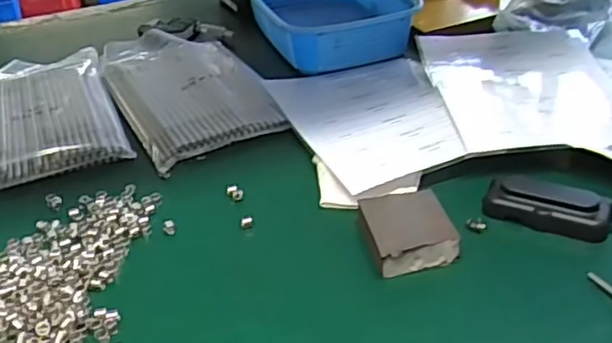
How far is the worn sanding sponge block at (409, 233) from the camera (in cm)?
54.0
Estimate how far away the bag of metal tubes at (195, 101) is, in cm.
81.9
